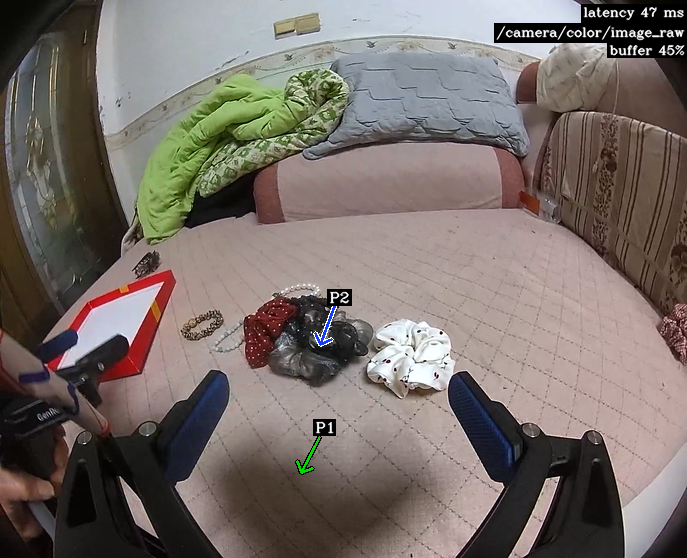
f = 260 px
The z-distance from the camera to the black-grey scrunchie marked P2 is twenty-three centimetres.
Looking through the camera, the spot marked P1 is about seventeen centimetres away.
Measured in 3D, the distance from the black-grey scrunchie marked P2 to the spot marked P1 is eleven centimetres.
